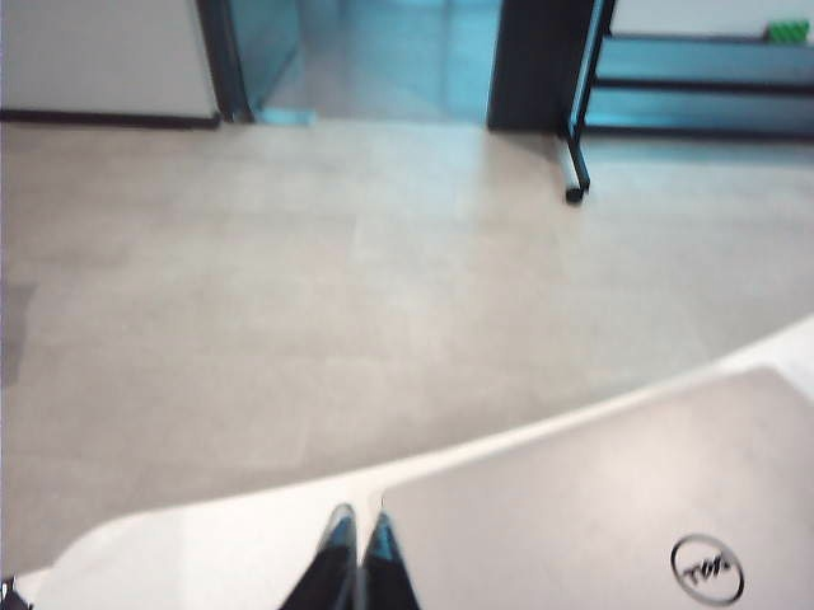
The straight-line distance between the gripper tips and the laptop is 12.9 in.
